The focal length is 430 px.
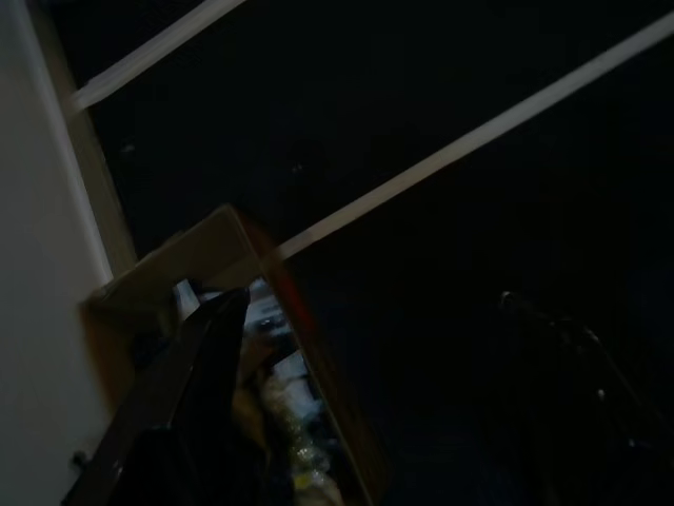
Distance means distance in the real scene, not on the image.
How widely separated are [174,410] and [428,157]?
1.677 ft

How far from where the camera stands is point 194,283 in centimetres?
55.3

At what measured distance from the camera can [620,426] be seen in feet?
0.218

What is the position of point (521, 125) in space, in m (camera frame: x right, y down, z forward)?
(0.215, -0.150, 0.509)

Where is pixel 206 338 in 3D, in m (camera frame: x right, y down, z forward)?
(-0.025, 0.016, 0.080)

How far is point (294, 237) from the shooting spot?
0.575m

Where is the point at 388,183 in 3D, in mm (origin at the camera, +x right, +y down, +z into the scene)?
(60, -87, 548)

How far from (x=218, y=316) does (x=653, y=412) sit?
0.256 feet

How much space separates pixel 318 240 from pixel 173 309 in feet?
0.672

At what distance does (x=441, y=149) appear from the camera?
53.4cm

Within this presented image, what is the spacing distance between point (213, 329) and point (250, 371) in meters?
0.420

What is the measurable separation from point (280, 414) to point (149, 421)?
430mm

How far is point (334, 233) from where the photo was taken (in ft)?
1.835

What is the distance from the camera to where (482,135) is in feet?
1.708

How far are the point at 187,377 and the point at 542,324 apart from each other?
0.069 m

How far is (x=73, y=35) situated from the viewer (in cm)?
78.2

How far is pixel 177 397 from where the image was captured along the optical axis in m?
0.068

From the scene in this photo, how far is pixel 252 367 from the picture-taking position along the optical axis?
1.584ft
